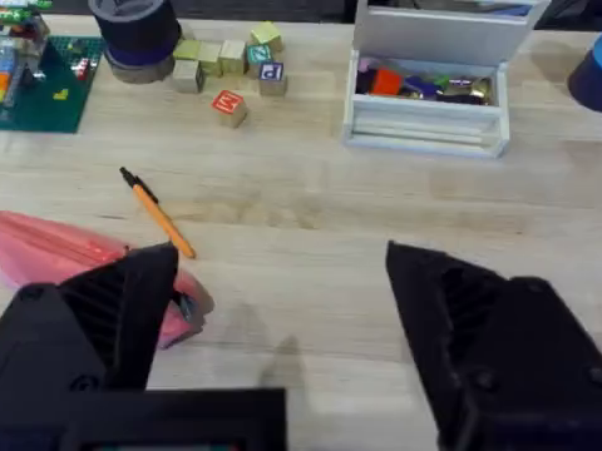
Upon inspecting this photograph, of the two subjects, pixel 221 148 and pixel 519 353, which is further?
pixel 221 148

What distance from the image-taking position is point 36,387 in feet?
0.340

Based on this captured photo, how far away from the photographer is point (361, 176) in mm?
540

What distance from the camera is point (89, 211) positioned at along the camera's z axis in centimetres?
52.0

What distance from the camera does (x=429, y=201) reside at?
52.7 cm

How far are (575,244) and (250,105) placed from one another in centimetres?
40.4

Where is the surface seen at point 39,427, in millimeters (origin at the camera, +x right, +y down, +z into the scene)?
(-55, 43, 95)

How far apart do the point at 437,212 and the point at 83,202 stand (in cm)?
40.6

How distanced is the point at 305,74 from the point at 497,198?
28.2cm

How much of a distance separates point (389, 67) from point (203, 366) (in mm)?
406

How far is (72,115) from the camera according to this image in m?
0.570

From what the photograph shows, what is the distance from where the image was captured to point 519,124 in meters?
0.569

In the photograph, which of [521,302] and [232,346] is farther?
[232,346]

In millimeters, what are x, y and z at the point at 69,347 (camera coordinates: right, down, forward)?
(-59, 31, 116)

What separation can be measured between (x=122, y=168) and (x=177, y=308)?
0.198 m

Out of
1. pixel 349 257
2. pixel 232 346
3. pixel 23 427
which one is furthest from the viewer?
pixel 349 257

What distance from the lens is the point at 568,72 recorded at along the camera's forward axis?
1.977 feet

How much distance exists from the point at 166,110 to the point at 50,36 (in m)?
0.217

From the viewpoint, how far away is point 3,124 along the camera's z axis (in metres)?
0.565

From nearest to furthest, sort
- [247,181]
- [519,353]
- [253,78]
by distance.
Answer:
[519,353] < [247,181] < [253,78]

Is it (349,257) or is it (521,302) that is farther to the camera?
(349,257)

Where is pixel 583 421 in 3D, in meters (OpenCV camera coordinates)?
(0.059, 0.041, 0.100)

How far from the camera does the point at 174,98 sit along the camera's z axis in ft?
1.920
